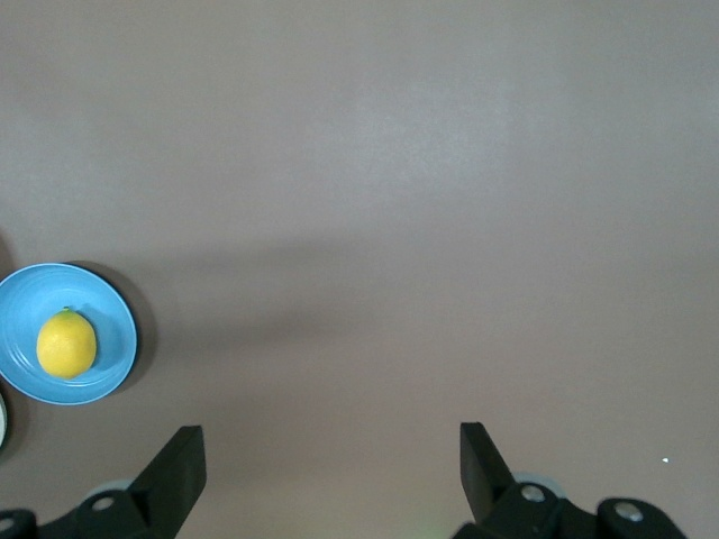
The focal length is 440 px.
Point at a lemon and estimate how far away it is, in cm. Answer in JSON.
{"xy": [65, 344], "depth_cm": 54.0}
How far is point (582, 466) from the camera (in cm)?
65.9
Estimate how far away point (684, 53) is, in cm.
55.6
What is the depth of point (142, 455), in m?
0.635
